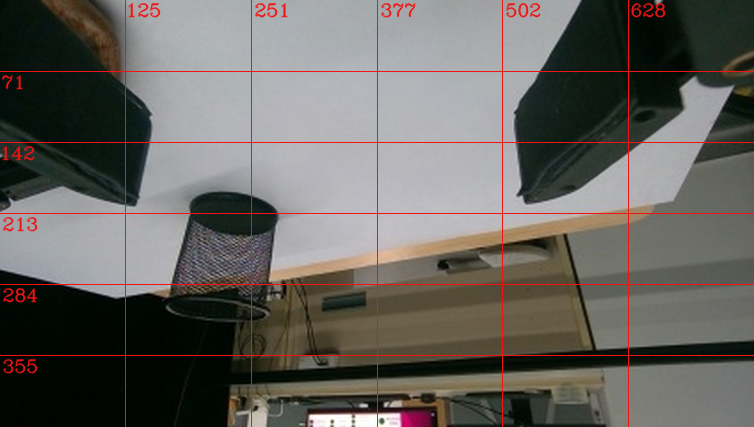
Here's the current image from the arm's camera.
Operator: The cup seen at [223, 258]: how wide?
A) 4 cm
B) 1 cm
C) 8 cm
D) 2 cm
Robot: C
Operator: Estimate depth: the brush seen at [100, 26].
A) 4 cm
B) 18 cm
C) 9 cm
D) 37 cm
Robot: B
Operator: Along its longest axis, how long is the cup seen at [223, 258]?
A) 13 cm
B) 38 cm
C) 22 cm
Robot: A
